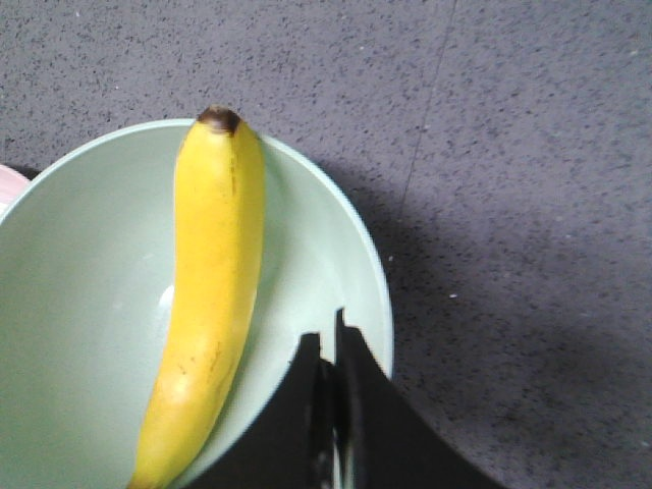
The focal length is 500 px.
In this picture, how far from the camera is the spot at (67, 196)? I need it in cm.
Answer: Approximately 24.7 centimetres.
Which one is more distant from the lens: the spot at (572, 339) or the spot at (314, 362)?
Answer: The spot at (572, 339).
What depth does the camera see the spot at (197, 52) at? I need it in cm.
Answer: Approximately 36.3 centimetres.
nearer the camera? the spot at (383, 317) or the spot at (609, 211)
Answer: The spot at (383, 317).
